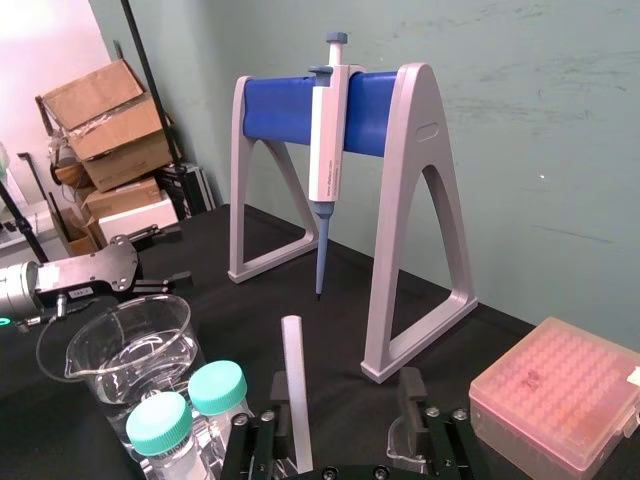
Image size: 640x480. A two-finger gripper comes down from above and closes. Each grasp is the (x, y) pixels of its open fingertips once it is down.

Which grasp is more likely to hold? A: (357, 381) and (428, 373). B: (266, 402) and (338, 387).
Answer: B

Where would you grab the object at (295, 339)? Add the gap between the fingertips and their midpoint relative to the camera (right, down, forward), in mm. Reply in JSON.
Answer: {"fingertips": [[266, 396], [336, 386]], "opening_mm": 31, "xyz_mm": [-10, 64, 172]}

